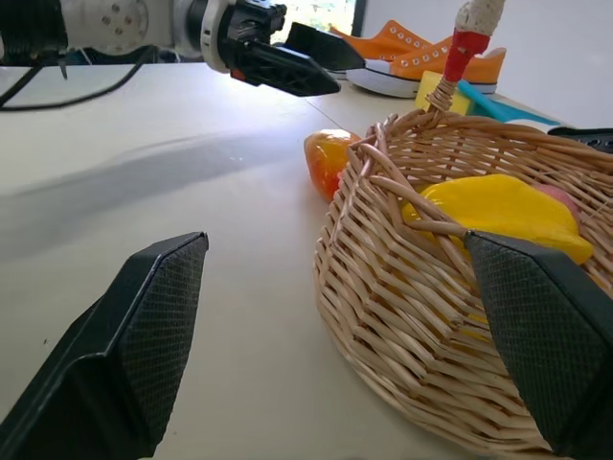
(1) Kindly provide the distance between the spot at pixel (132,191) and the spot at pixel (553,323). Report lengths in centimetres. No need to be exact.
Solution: The spot at pixel (132,191) and the spot at pixel (553,323) sit about 33 cm from each other.
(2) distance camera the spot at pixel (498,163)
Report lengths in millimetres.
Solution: In camera coordinates, the spot at pixel (498,163) has a depth of 272 mm.
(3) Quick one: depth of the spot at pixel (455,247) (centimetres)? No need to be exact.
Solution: Relative to the camera, the spot at pixel (455,247) sits at a depth of 14 cm.
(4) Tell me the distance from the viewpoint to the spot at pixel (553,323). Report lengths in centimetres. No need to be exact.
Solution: The camera sees the spot at pixel (553,323) at a depth of 7 cm.
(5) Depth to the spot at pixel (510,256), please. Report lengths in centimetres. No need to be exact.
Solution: In this image, the depth of the spot at pixel (510,256) is roughly 8 cm.
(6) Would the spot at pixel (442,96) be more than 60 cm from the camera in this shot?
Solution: Nope
